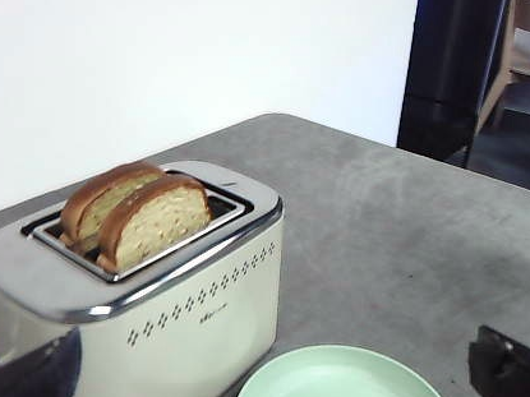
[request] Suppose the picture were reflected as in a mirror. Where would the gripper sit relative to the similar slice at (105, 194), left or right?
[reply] Left
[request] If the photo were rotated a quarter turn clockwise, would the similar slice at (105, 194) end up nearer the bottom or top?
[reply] Top
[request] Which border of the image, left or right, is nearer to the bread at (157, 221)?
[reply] Left
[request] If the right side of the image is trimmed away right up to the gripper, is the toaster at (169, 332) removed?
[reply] No
